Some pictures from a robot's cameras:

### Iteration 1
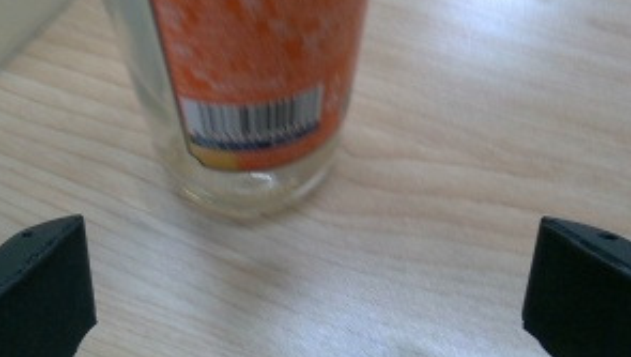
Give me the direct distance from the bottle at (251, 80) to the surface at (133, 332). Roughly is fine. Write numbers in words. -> eight centimetres
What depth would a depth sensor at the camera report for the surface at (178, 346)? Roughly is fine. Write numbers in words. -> twelve centimetres
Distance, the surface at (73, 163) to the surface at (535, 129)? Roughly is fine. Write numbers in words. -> seventeen centimetres
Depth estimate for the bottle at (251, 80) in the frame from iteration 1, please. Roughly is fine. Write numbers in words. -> ten centimetres

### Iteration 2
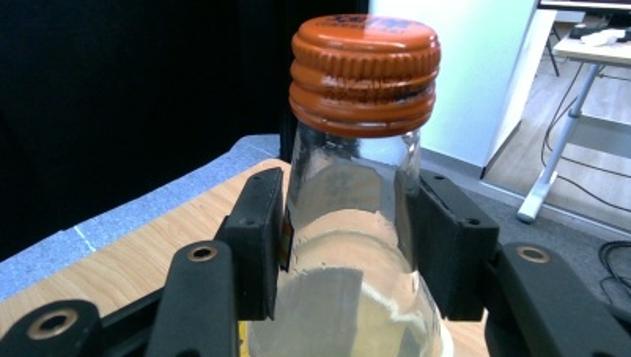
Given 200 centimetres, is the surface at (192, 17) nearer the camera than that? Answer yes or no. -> yes
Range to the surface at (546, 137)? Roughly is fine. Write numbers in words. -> two hundred eleven centimetres
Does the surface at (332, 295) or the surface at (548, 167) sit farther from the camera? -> the surface at (548, 167)
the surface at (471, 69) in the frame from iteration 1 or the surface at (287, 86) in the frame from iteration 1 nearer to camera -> the surface at (287, 86) in the frame from iteration 1
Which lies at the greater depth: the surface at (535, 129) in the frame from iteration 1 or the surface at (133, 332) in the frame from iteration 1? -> the surface at (535, 129) in the frame from iteration 1
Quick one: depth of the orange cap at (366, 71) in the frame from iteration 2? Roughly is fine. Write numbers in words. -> six centimetres
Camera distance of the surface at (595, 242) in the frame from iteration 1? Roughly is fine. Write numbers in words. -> eight centimetres
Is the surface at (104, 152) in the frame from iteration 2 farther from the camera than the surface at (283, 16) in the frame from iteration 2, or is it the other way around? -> the surface at (283, 16) in the frame from iteration 2
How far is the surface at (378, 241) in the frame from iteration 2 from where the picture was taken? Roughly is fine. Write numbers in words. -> eight centimetres
